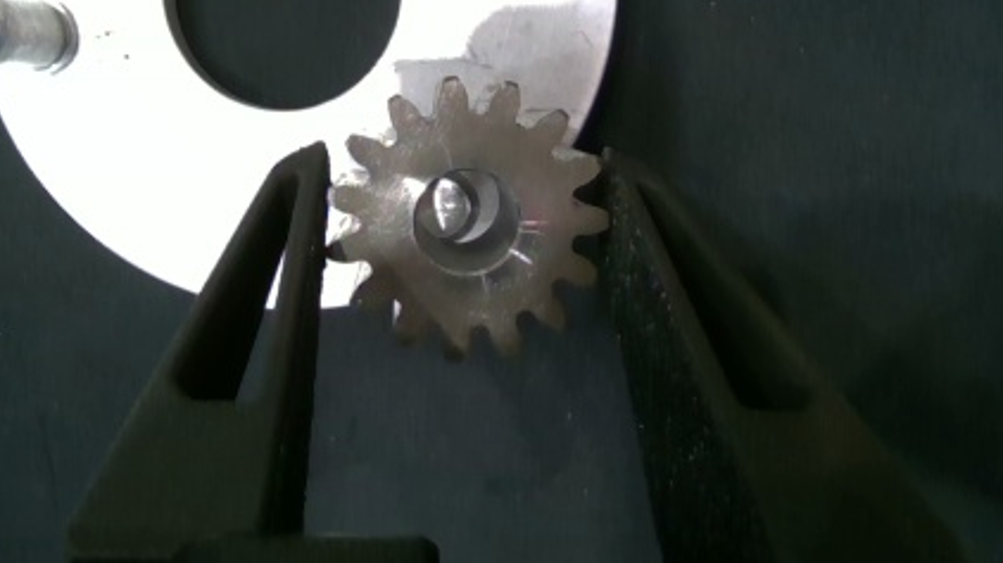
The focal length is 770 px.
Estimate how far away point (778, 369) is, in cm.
8.2
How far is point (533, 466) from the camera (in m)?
0.179
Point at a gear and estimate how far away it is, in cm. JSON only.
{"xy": [474, 219], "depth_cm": 11.4}
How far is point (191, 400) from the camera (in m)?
0.076
